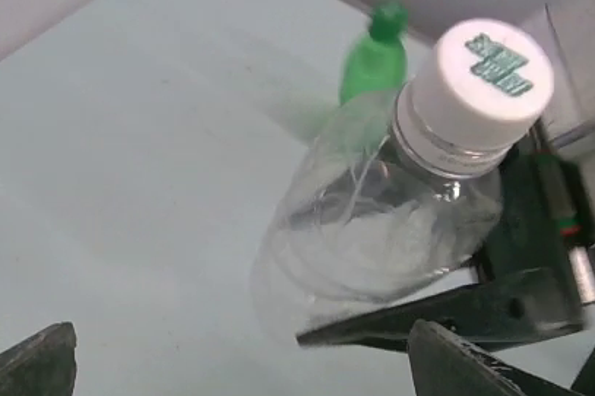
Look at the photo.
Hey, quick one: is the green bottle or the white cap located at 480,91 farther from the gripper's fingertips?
the green bottle
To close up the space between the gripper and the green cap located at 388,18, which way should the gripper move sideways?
right
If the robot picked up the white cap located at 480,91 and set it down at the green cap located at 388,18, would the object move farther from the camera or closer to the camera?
farther
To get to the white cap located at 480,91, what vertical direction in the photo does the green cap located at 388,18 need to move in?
down
